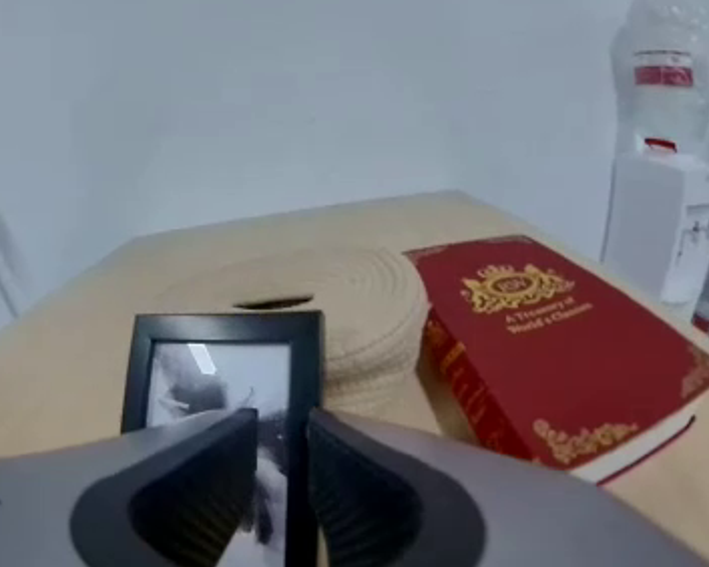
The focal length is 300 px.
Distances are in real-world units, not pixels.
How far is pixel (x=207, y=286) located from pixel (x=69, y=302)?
0.455 meters
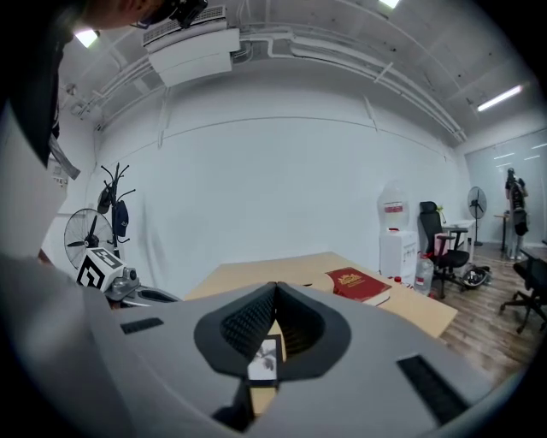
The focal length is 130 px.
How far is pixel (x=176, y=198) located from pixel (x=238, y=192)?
0.636 meters
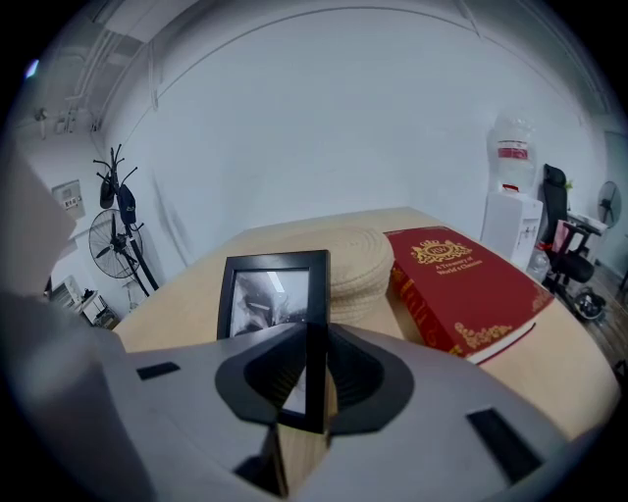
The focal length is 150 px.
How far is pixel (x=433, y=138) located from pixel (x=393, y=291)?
0.903 meters
